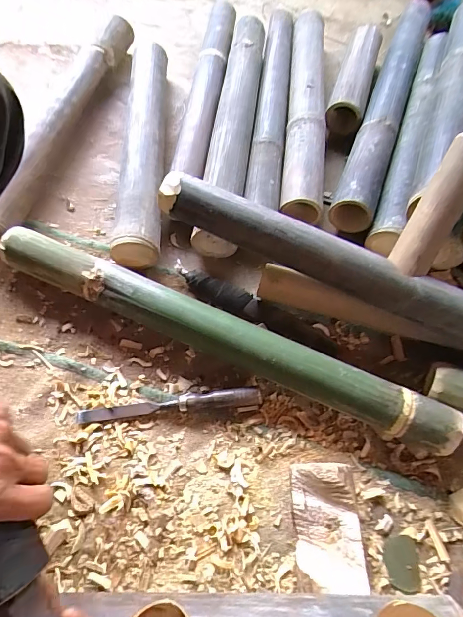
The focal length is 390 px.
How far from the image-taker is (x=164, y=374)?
1.785 feet

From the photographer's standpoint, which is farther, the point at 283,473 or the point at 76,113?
the point at 76,113

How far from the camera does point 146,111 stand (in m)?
0.688

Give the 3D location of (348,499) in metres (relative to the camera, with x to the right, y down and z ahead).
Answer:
(0.130, 0.212, 0.426)

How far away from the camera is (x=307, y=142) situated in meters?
0.674

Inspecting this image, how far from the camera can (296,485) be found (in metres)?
0.451

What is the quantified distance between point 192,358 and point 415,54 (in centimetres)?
80.3

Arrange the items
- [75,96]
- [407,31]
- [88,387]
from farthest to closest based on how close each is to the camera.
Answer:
[407,31] > [75,96] > [88,387]

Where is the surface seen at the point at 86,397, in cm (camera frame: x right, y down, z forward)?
(-19.7, 12.1, 52.2)

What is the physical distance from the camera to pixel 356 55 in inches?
32.03

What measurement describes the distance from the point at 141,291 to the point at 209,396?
17.0cm

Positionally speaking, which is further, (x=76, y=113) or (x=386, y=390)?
(x=76, y=113)

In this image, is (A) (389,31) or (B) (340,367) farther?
(A) (389,31)

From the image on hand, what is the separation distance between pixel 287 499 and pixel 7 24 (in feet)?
4.233

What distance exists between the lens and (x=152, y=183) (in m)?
0.634

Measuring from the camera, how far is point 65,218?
2.193ft

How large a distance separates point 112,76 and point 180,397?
68.3 cm

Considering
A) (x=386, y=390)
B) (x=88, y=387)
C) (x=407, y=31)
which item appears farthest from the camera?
(x=407, y=31)

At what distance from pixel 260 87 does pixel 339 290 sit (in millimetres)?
482

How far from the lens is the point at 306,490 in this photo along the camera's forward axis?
445mm

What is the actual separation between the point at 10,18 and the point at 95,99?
475 millimetres

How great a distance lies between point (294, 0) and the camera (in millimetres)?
1042

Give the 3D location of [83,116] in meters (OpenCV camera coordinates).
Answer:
(-0.294, -0.380, 0.771)
